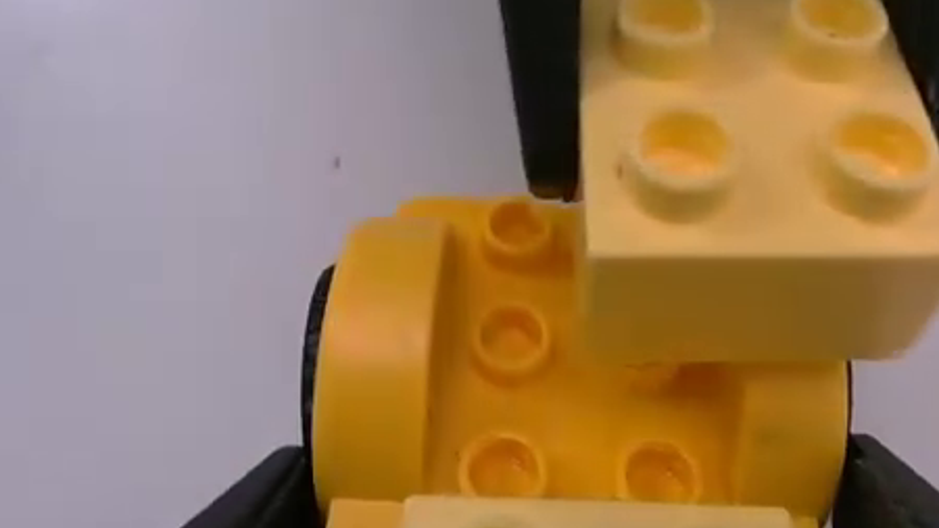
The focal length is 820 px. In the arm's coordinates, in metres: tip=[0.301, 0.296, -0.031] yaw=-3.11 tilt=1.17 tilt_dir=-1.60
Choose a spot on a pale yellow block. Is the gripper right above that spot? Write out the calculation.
Pale yellow block: at (754, 278)
Going straight down, the gripper lands at: (572, 493)
Gap right in the image ≈ 0.011 m
Gap up in the image ≈ 0.004 m
Image right, in the arm's axes = (cos(yaw), sin(yaw)) = (cos(-3.11), sin(-3.11)) = (-1.000, -0.032)
Image up, in the arm's axes = (-sin(yaw), cos(yaw)) = (0.032, -1.000)
Move = gap right × image right + gap up × image up = 0.011 × (-1.000, -0.032) + 0.004 × (0.032, -1.000) = (-0.011, -0.004) m
Target = tip + move = (0.301, 0.296) + (-0.011, -0.004) = (0.290, 0.292) m
Length of the move = √((-0.011)² + (-0.004)²) = 0.012 m
Lined up (within 0.02 m)? 0.012 < 0.02, so yes
